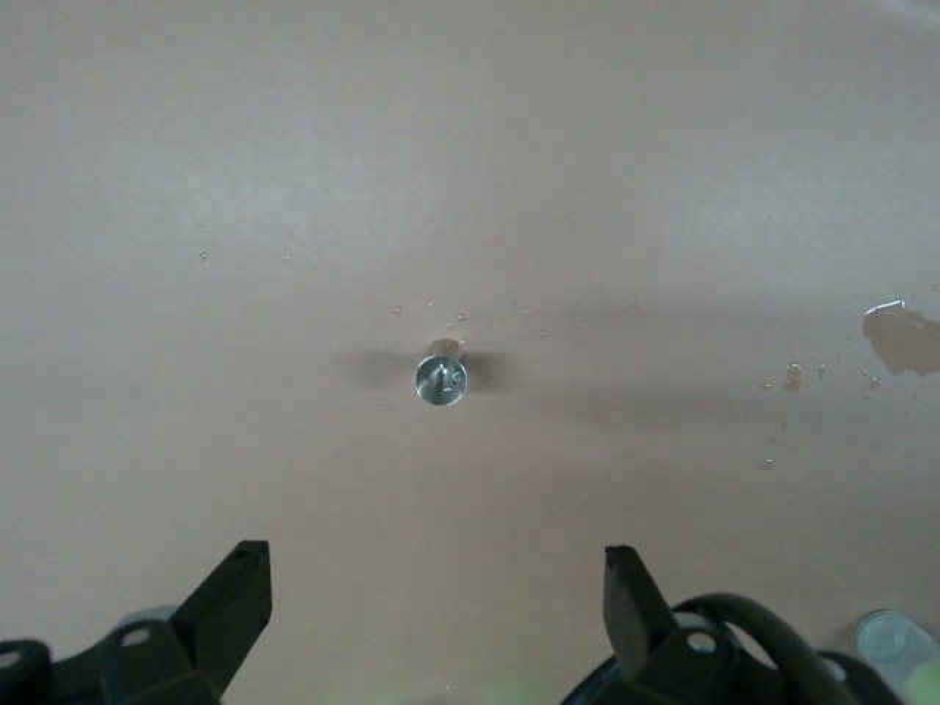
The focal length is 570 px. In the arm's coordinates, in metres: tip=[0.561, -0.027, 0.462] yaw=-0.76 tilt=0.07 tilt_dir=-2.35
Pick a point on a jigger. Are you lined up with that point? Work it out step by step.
Jigger: at (441, 379)
Where the gripper would land: (465, 348)
Gap right in the image ~ -0.022 m
Gap up in the image ~ -0.012 m
Image right, in the arm's axes = (cos(yaw), sin(yaw)) = (cos(-0.76), sin(-0.76)) = (0.725, -0.689)
Image up, in the arm's axes = (-sin(yaw), cos(yaw)) = (0.689, 0.725)
Move = gap right * image right + gap up * image up = -0.022 * (0.725, -0.689) + (-0.012) * (0.689, 0.725) = (-0.024, 0.006) m
Target = tip + move = (0.561, -0.027) + (-0.024, 0.006) = (0.537, -0.021) m
Length of the move = sqrt((-0.024)**2 + 0.006**2) = 0.025 m
Lined up (within 0.02 m)? 0.025 >= 0.02, so no
